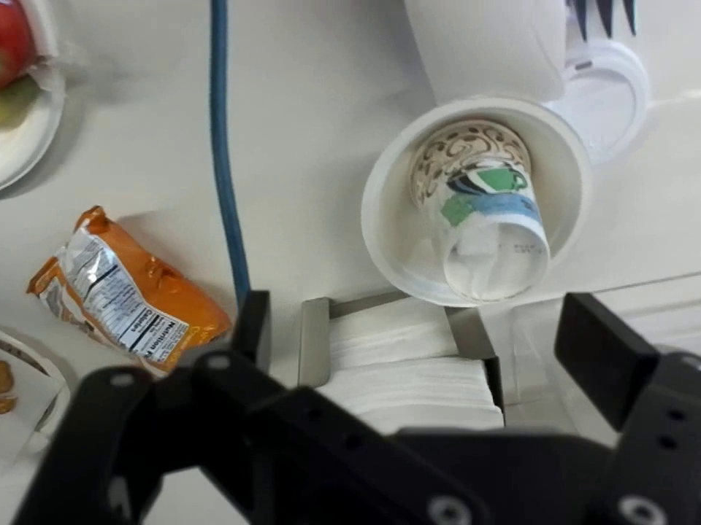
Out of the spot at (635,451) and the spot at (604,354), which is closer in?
the spot at (635,451)
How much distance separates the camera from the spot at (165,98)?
15 in
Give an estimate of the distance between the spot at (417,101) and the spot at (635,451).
13 in
